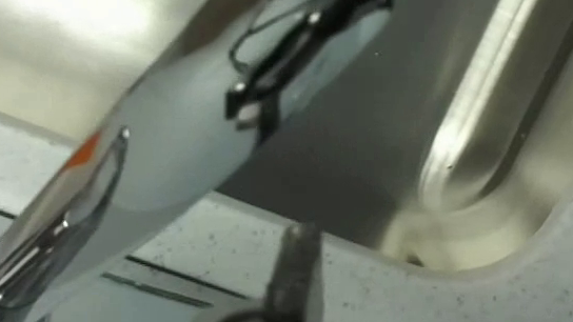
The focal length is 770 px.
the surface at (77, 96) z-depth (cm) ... 44
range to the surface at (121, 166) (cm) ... 17
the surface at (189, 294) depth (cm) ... 32
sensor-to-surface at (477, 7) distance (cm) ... 42
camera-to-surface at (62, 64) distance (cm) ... 44
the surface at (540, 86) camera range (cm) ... 40
